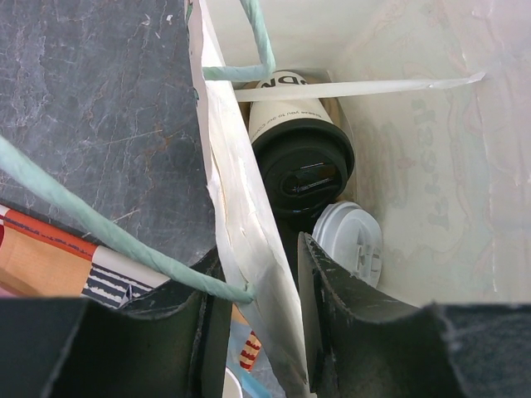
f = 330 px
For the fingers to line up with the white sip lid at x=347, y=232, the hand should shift 6.0cm right.
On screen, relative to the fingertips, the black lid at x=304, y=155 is higher.
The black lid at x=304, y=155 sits 9.8cm from the gripper's fingertips.
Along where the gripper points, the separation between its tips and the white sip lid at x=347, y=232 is 5.8cm.
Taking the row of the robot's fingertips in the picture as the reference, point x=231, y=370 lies below it.
